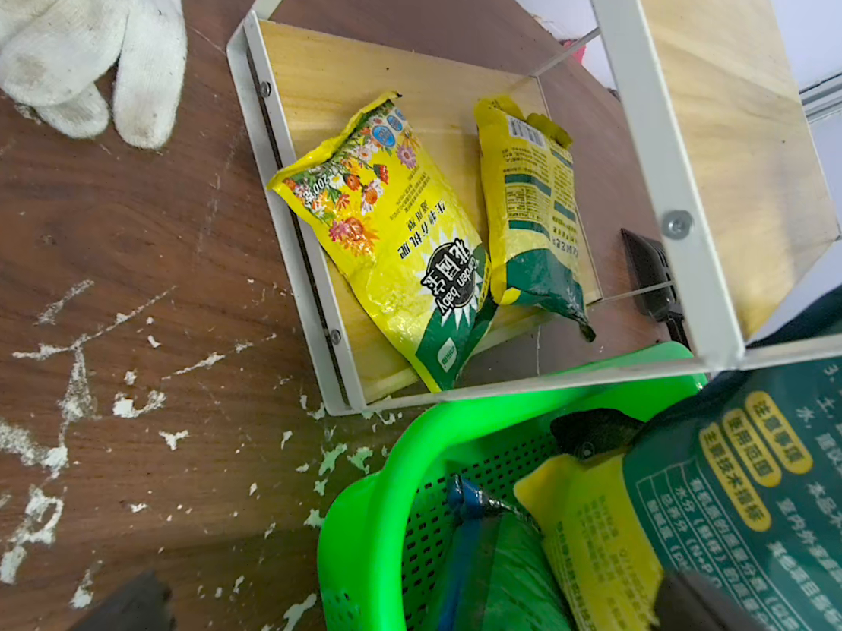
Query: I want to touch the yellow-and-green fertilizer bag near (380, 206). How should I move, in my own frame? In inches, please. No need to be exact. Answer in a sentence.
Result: The three-part move needed to put the fingertips on the yellow-and-green fertilizer bag near (380, 206) is 0 inches left, 1 inch up and 8 inches forward.
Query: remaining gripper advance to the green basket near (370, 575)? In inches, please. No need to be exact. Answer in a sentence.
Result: The gripper's remaining advance to be level with the green basket is 2 inches.
